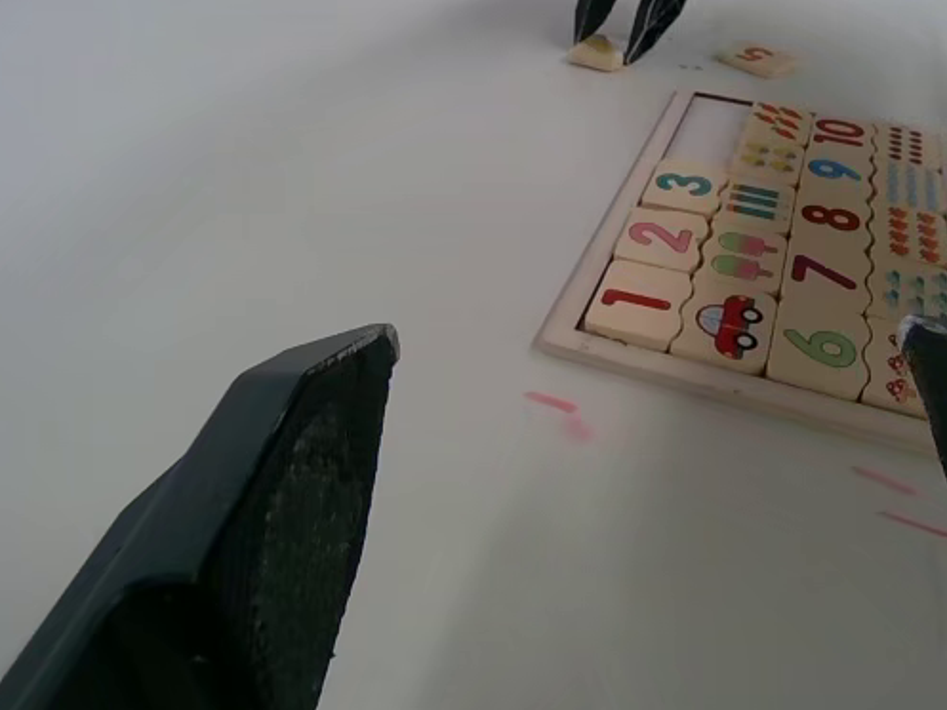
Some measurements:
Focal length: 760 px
For the tile at pixel 639,301, the width is 3 cm.
